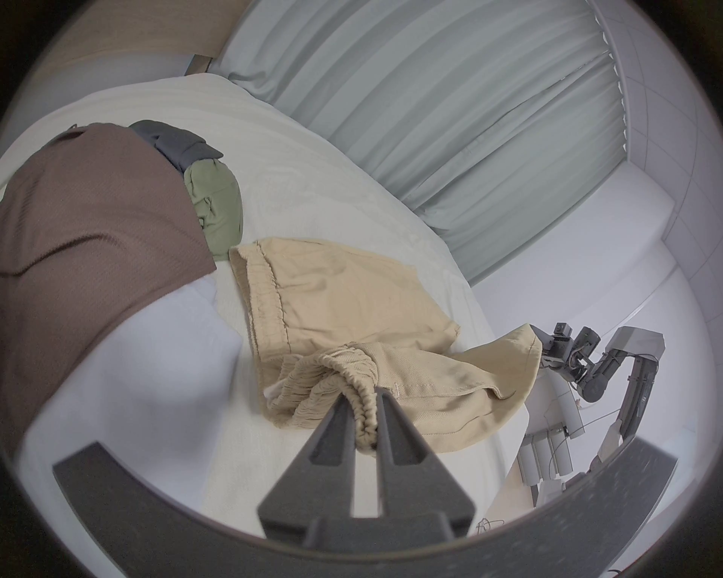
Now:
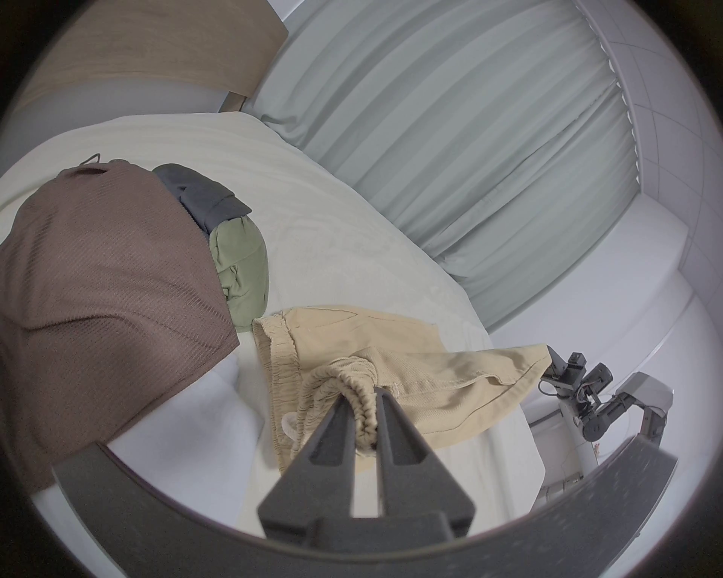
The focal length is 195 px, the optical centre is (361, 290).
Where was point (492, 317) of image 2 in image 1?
[473, 270]
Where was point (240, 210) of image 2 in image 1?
[211, 154]
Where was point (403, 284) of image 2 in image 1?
[381, 229]
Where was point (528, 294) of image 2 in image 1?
[509, 248]
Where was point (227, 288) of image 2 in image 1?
[202, 218]
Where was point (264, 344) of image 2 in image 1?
[241, 271]
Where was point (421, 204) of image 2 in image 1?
[399, 155]
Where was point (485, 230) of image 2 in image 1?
[465, 182]
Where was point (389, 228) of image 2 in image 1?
[367, 179]
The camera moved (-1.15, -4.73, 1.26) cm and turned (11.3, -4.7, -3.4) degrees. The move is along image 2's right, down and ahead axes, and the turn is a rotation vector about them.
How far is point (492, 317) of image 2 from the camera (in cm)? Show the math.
In image 1: (473, 270)
Lens distortion: too large to triangulate
Depth: about 179.0 cm
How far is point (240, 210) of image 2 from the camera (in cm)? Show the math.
In image 1: (211, 154)
Lens distortion: too large to triangulate
Depth: about 22.4 cm
